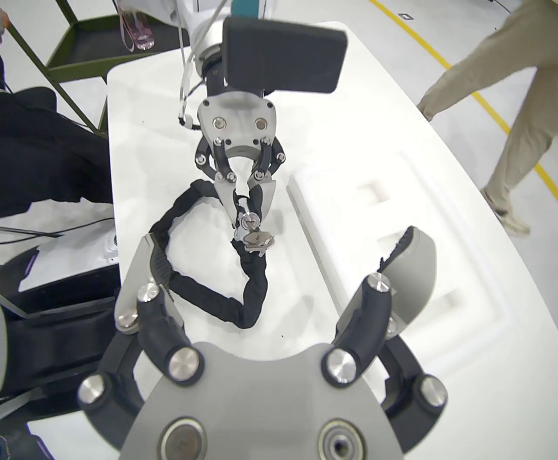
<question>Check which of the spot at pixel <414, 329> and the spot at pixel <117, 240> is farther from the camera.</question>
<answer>The spot at pixel <117, 240>, it's more distant.</answer>
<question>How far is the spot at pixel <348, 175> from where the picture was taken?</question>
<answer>Approximately 307 millimeters.</answer>
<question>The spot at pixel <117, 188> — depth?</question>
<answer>About 347 millimeters from the camera.</answer>
